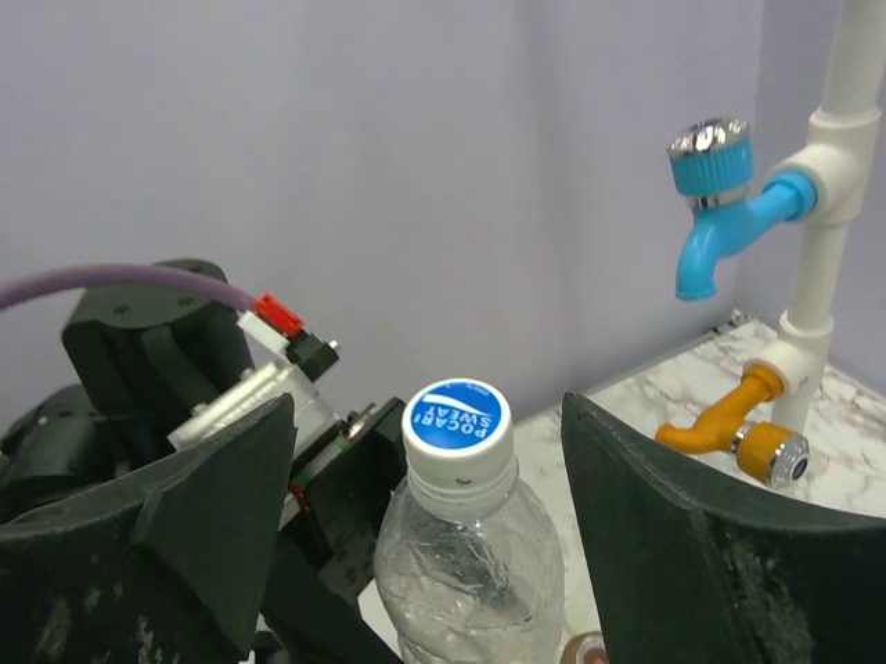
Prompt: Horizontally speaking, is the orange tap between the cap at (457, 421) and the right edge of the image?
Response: Yes

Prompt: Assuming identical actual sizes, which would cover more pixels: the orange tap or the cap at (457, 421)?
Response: The cap

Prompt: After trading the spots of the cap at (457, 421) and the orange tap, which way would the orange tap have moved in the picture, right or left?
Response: Left

